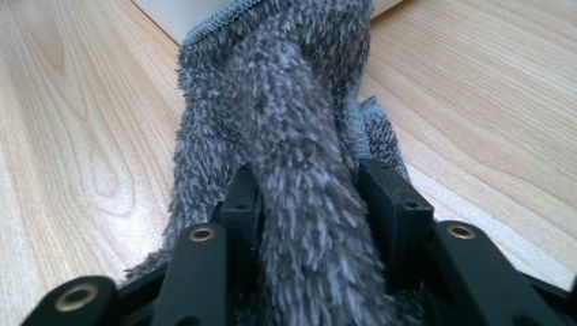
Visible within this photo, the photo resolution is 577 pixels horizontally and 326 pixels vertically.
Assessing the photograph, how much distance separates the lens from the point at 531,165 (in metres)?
0.118

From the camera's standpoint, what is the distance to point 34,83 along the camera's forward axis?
0.169 metres

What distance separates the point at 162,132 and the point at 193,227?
8.8 cm

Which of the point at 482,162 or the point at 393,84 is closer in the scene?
the point at 482,162

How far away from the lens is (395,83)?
148 mm

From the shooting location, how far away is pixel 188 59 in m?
0.120

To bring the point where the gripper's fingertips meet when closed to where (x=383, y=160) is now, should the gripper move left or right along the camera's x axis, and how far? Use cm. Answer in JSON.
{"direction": "right", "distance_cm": 2.3}

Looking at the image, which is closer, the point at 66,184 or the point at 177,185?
the point at 177,185

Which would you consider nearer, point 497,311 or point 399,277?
point 497,311

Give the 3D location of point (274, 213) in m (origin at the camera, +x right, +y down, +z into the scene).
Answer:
(-0.003, 0.012, 0.068)

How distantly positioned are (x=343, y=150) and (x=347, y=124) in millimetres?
14

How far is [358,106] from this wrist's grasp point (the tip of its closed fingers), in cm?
3.5

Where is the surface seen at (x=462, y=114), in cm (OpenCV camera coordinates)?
(7.9, -2.2, 13.4)

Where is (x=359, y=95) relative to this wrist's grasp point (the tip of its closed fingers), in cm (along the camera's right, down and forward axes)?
(2.6, -3.9, 3.2)

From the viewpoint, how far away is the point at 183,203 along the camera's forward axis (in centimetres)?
8.8

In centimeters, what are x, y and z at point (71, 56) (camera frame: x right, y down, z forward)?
(-13.3, -6.5, 18.0)

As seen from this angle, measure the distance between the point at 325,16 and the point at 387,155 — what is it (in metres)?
0.053

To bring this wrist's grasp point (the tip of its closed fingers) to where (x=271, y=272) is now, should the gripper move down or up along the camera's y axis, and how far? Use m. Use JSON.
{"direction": "down", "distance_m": 0.017}

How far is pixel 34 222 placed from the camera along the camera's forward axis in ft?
0.394

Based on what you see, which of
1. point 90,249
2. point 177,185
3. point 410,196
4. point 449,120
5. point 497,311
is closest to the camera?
point 497,311

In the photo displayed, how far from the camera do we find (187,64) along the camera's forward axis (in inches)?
4.76

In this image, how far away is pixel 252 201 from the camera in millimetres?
71

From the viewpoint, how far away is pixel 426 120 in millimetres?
134

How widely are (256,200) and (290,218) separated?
12mm

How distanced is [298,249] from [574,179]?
0.396ft

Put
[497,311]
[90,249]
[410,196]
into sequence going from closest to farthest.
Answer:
[497,311] → [410,196] → [90,249]

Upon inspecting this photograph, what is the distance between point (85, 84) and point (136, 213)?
0.312 ft
